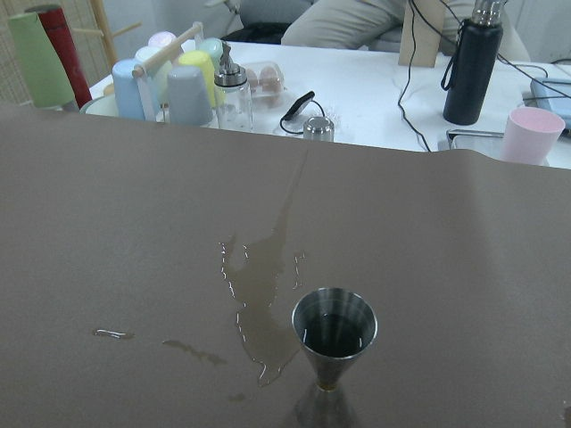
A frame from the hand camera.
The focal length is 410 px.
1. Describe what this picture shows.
A cone-shaped metal cup stands beside spilled liquid on a brown surface, with a white table behind it holding colourful cups, bottles and cables.
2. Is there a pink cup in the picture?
Yes, a pink cup stands on the white table at the right.
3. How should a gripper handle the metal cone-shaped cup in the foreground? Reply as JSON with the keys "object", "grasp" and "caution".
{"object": "metal cone-shaped cup", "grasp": "close gently around the sides below the rim and keep it upright", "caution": "it seems to hold liquid and the surface nearby is wet, so move slowly and avoid tipping it"}
4. Between the cluttered white bench seen at x=375, y=111 and the point seen at x=335, y=333, how far is it? In m, please.
0.73 m
